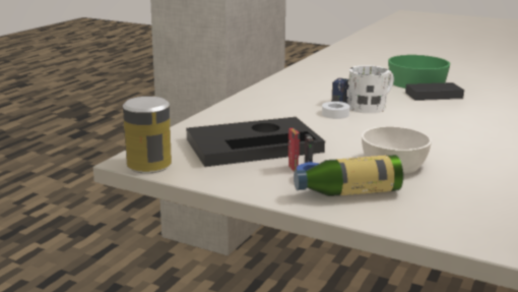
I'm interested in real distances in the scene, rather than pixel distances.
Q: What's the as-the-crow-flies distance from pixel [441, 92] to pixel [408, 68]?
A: Around 10.1 centimetres.
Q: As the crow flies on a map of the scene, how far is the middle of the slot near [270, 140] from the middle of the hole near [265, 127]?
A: Around 6.4 centimetres.
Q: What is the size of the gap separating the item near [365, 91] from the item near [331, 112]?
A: Around 1.7 centimetres.
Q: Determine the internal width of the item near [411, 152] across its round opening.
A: Around 10.7 centimetres.
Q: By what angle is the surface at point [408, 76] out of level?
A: Around 82°.
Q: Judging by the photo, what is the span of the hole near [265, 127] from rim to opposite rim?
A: Around 5.3 centimetres.
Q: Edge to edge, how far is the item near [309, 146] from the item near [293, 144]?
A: Around 1.5 centimetres.
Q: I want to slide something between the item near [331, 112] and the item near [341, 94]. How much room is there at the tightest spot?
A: Around 0.9 centimetres.
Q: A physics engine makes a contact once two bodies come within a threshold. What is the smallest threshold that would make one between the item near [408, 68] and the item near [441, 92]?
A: Around 1.1 centimetres.
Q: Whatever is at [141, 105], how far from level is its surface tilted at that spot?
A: Around 2°.
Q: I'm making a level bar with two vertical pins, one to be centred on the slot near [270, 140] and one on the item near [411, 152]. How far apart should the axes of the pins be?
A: Around 21.2 centimetres.
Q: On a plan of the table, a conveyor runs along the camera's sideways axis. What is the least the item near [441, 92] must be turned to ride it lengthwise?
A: Around 9°.
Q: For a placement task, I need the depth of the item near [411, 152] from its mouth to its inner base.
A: Around 4.5 centimetres.
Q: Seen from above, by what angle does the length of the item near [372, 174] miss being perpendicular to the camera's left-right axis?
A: Around 78°.
